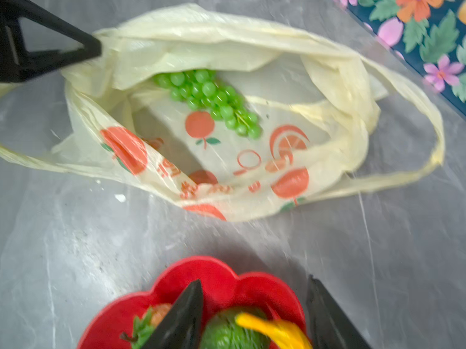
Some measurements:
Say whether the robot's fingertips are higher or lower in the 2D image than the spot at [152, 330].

Higher

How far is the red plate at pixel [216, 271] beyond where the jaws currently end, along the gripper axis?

9.3 centimeters

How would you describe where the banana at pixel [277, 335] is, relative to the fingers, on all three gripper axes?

Right by 2.5 centimeters, then down by 12.8 centimeters, then forward by 4.7 centimeters

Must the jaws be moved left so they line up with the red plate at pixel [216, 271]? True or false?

True

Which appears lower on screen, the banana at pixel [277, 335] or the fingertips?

The banana at pixel [277, 335]

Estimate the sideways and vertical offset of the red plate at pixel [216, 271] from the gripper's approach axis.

Left by 3.6 centimeters, then down by 10.2 centimeters

